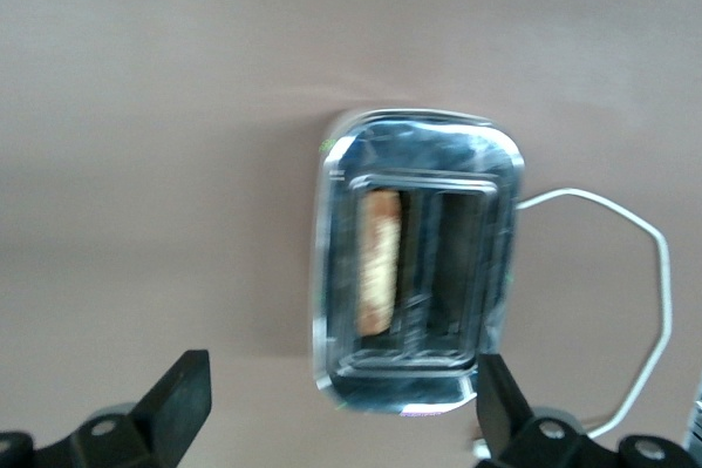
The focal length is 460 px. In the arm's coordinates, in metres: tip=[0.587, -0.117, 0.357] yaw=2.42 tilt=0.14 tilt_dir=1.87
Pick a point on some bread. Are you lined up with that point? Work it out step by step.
Bread: pixel (377, 262)
Where the gripper would land: (333, 234)
Error right in the picture: about 0.035 m
Error up in the picture: about -0.026 m
Picture right, in the arm's axes = (cos(yaw), sin(yaw)) = (cos(2.42), sin(2.42)) = (-0.751, 0.661)
Picture up, in the arm's axes = (-sin(yaw), cos(yaw)) = (-0.661, -0.751)
Move = error right * picture right + error up * picture up = 0.035 * (-0.751, 0.661) + (-0.026) * (-0.661, -0.751) = (-0.009, 0.043) m
Goal = tip + move = (0.587, -0.117) + (-0.009, 0.043) = (0.578, -0.074) m
Distance to move = sqrt((-0.009)^2 + 0.043^2) = 0.044 m
Lined up (within 0.02 m)? 0.044 >= 0.02, so no
